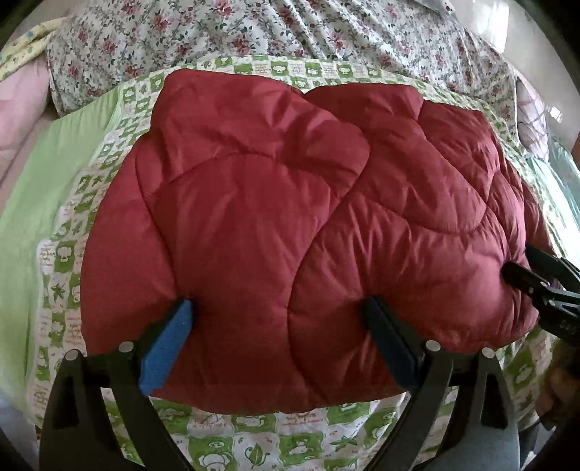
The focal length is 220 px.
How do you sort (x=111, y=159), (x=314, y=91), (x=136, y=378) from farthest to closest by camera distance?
(x=111, y=159) → (x=314, y=91) → (x=136, y=378)

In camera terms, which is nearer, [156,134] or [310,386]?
[310,386]

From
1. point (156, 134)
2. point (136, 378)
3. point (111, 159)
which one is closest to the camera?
point (136, 378)

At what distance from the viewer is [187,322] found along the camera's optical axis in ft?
0.303

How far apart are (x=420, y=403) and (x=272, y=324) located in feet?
0.236

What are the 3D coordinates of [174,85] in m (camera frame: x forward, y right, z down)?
(0.169, -0.106, -0.153)

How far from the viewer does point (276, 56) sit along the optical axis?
1.284ft

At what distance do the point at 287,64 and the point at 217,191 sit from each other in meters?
0.461

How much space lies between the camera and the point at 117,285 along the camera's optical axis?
101 mm

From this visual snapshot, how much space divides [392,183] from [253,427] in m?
0.215

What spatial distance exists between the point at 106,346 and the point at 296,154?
6.60 inches

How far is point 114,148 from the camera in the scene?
0.312 metres

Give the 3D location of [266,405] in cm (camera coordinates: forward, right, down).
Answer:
(8.9, -0.6, 8.5)

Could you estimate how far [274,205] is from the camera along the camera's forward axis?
0.120 meters

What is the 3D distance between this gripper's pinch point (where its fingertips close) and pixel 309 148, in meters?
0.100

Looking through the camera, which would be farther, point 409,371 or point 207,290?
point 207,290

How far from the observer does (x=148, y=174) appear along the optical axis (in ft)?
0.444

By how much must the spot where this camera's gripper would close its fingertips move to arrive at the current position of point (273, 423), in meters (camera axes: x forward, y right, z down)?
(0.007, -0.005, 0.120)

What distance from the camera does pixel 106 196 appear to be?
0.430ft

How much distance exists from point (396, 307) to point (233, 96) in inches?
7.75

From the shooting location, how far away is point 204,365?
3.65 inches

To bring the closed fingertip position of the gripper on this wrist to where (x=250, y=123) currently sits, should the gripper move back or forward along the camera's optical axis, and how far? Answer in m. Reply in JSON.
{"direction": "forward", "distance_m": 0.022}

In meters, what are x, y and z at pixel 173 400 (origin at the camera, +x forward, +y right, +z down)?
(0.090, -0.060, 0.092)

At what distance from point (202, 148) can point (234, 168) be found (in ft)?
0.109

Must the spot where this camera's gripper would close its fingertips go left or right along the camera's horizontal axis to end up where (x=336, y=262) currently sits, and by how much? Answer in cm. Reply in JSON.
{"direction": "right", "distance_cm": 2.8}

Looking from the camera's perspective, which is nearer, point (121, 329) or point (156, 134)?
point (121, 329)

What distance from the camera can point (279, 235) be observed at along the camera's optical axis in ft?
0.363
